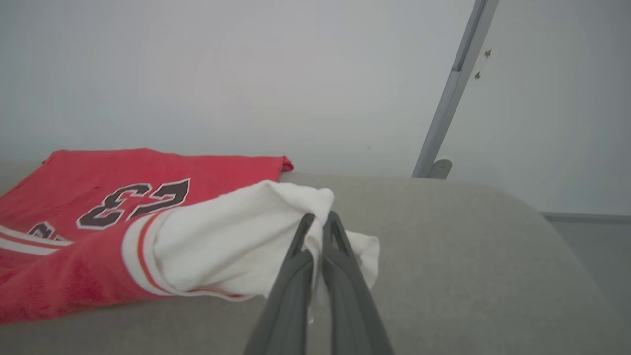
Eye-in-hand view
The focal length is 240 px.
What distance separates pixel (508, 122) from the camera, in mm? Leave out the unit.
452
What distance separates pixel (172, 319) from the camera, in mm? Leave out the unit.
197
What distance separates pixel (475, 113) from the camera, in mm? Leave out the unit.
440
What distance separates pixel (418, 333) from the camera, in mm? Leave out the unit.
200
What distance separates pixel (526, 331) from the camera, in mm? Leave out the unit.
208
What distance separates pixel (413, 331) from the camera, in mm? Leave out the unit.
201
